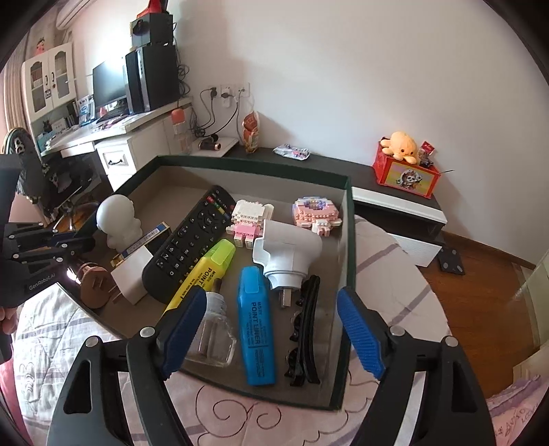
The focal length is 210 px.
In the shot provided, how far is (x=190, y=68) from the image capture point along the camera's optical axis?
89.3 cm

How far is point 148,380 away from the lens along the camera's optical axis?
46mm

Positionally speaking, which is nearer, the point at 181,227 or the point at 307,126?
the point at 181,227

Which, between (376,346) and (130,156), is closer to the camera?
(376,346)

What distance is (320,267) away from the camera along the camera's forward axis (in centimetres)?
20.7

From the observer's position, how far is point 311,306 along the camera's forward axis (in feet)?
0.537

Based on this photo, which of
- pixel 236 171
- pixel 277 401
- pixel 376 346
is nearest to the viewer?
pixel 376 346

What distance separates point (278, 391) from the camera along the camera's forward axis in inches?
4.97

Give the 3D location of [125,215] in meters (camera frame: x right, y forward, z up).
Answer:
(-0.155, 0.187, 0.020)

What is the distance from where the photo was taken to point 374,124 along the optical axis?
2.996 ft

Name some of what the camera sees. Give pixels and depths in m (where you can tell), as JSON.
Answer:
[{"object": "pink bedspread", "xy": [240, 419]}, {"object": "blue marker", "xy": [256, 329], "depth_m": 0.150}, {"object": "yellow marker", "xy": [202, 274], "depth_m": 0.179}, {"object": "black hair clip", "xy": [305, 329], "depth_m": 0.150}, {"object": "dark green box", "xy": [348, 240], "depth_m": 0.179}, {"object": "black remote", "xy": [192, 244], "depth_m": 0.198}]

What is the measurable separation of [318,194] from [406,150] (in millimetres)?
843

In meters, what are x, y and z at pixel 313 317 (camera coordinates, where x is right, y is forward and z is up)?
(0.035, 0.159, -0.066)

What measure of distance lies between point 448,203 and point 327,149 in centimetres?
91.8

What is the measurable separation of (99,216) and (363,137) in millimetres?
1182

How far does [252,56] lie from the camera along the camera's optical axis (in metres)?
0.808

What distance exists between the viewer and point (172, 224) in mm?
248

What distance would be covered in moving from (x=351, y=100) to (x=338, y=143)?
0.867 feet
